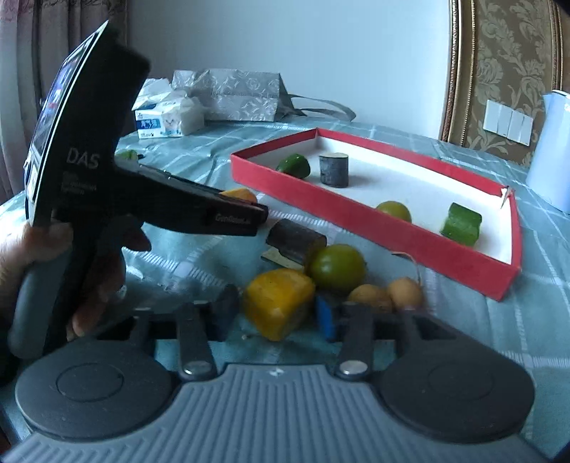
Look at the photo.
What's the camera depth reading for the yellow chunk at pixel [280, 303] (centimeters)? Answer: about 11.9 cm
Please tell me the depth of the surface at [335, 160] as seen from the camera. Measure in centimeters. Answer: about 28.7 cm
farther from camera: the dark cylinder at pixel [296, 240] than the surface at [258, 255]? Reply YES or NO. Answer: NO
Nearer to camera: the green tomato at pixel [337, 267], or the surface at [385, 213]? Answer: the green tomato at pixel [337, 267]
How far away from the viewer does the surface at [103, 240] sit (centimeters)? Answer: about 12.7 cm
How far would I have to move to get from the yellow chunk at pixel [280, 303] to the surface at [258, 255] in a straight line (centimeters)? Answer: about 9.3 cm
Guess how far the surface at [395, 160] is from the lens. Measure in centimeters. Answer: about 34.7 cm
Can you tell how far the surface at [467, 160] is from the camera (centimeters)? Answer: about 43.6 cm
